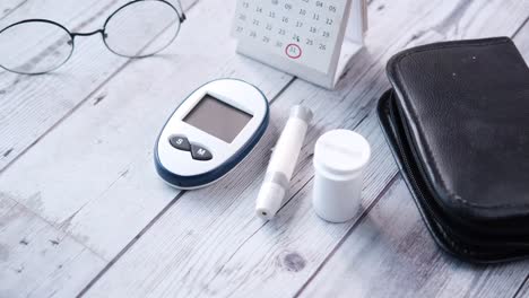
To grasp the pill bottle cap located at (341, 152), the gripper must open about 4 centimeters.
To grasp the white pill bottle, the gripper must open about 3 centimeters.
In the real scene, the lancing device located at (283, 163) and the pill bottle cap located at (341, 152) are separated by 6 centimeters, point to point.
